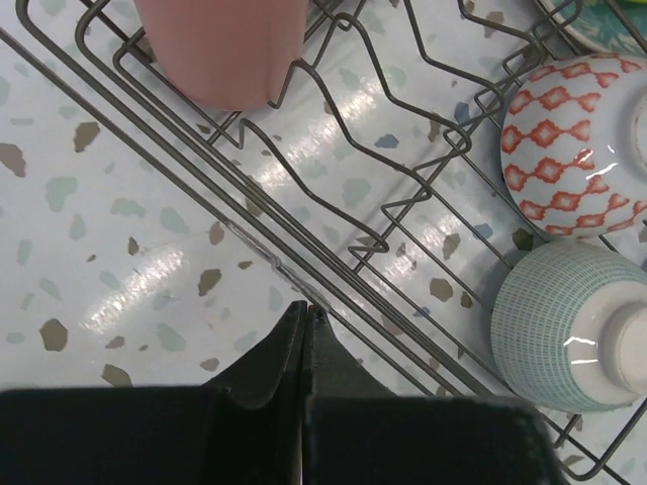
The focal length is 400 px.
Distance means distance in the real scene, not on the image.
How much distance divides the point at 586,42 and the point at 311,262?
0.227 meters

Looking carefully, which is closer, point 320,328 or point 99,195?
point 320,328

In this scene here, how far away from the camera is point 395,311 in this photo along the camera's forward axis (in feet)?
0.861

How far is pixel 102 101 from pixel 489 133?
0.802 ft

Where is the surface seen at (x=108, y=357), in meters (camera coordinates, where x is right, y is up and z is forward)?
(-0.131, -0.066, 0.232)

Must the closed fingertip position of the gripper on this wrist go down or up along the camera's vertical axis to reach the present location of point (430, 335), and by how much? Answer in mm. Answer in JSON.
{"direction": "down", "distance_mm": 38}

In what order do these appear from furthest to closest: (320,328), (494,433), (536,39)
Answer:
(536,39) > (320,328) > (494,433)

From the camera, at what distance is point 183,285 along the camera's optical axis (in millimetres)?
237

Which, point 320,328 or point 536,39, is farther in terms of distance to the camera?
point 536,39

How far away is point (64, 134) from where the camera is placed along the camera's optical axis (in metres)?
0.219

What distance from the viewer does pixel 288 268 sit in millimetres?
249

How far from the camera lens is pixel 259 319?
0.248 meters

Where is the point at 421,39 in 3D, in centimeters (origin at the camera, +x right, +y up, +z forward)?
(5.9, 13.4, 25.4)

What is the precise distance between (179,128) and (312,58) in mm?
92

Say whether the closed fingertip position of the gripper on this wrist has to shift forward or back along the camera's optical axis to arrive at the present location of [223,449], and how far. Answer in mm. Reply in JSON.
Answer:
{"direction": "back", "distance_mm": 107}

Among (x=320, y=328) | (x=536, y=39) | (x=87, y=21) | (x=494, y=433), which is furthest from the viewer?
(x=536, y=39)

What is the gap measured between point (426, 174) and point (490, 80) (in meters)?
0.080

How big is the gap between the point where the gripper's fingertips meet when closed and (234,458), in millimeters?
103

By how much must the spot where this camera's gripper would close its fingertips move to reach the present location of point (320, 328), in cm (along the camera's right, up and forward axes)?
(0.6, 0.1, -3.6)

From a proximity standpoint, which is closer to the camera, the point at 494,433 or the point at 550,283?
the point at 494,433

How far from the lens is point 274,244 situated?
0.237 m

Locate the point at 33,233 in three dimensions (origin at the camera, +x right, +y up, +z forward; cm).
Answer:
(-16.7, 0.7, 22.0)

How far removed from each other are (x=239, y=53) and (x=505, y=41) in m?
0.197

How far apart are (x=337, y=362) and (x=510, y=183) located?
0.646 feet

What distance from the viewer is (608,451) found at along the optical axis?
292 millimetres

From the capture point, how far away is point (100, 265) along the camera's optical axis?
0.746 ft

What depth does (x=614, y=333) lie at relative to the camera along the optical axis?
0.203m
